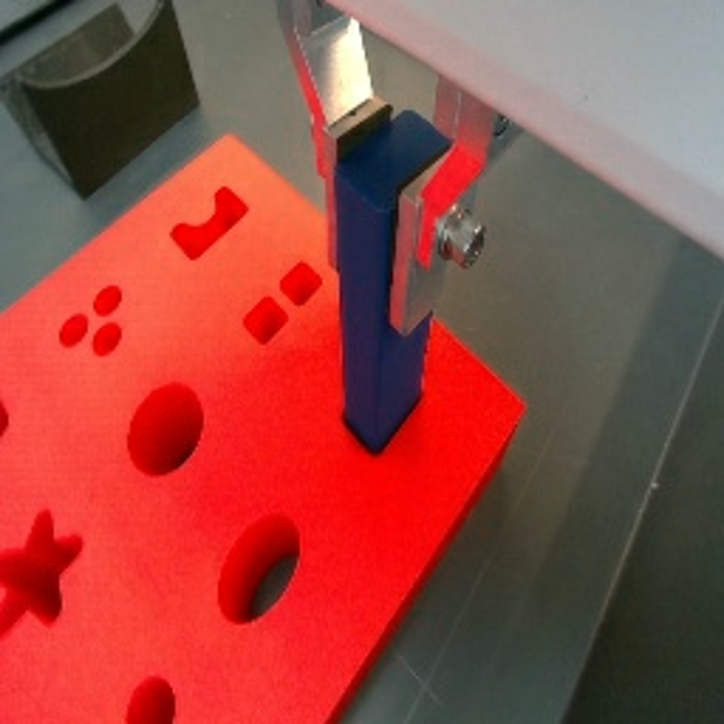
Checking: how far is point (264,685) from my camera right now in inches? Answer: 6.5 inches from the camera.
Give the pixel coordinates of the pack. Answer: This photo doesn't show any pack.
Find a dark block and give the pixel. Answer: (100,103)
How far away from the viewer does the board at (428,468) sit in inches? Answer: Estimated at 7.8 inches.
